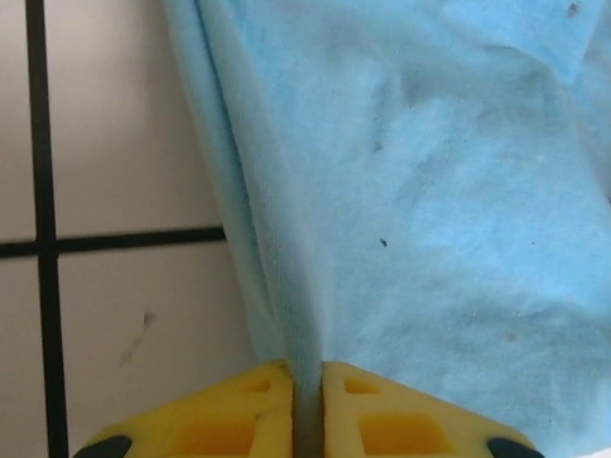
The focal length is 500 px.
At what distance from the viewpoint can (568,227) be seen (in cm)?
15.7

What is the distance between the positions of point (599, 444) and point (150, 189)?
0.154m

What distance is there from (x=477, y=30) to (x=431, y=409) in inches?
4.99

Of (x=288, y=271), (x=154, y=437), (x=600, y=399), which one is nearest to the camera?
(x=154, y=437)

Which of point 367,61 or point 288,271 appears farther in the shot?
point 367,61

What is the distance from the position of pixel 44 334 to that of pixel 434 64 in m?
0.123

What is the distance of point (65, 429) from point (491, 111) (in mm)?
139

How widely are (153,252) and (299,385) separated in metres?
0.048

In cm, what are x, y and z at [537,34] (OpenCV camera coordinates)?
(8.1, -6.8, 17.0)

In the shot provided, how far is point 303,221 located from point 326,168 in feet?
0.051

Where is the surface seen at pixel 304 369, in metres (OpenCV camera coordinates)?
(0.000, 0.026, 0.093)

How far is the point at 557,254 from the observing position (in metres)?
0.155

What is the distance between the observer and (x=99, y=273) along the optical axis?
11.1 centimetres

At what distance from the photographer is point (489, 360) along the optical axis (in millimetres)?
141

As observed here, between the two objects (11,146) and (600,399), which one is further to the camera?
(600,399)

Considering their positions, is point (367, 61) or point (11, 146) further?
point (367, 61)

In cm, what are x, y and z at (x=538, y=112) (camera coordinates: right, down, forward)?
(7.5, -3.8, 16.0)

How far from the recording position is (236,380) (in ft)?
0.272

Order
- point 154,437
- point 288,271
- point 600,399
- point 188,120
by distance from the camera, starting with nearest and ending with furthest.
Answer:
point 154,437 → point 288,271 → point 188,120 → point 600,399

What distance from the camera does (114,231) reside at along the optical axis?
113 millimetres

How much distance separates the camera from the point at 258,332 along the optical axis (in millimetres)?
116

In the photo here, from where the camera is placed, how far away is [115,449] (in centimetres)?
6.3

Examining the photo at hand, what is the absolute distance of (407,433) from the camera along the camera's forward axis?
0.074m
